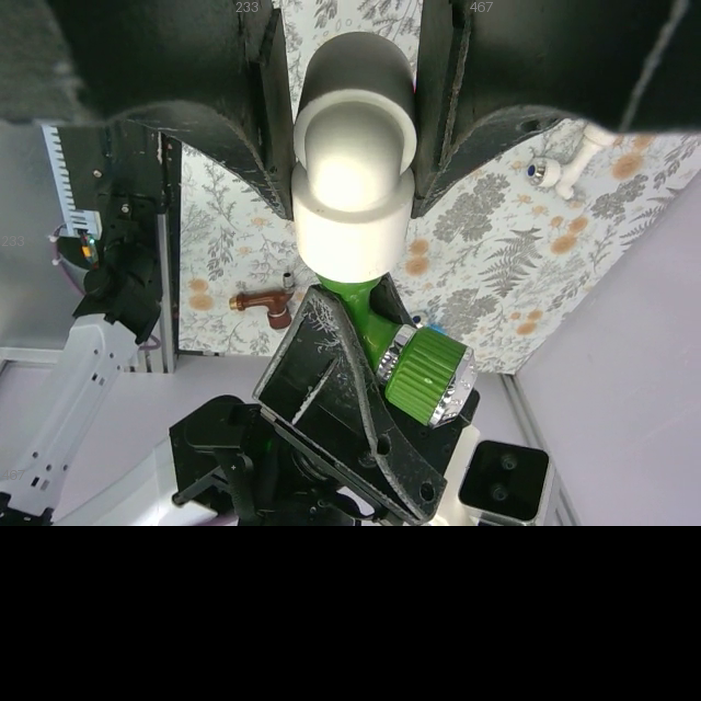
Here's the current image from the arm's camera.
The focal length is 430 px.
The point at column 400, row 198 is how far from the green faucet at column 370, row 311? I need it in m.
0.074 metres
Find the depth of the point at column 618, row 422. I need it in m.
0.704 metres
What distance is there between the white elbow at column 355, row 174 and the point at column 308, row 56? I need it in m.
0.408 metres
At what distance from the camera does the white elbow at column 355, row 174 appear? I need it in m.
0.108 metres
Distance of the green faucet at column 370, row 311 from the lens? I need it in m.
0.182 metres
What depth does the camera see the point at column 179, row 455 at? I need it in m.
0.304 metres
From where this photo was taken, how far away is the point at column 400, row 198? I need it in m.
0.119 metres
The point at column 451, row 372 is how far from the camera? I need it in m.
0.166 metres
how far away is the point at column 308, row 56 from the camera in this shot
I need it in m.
0.461 metres
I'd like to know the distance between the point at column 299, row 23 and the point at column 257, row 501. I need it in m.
0.430 metres
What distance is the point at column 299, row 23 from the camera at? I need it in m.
0.437 metres
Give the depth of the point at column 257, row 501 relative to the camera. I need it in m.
0.270 metres
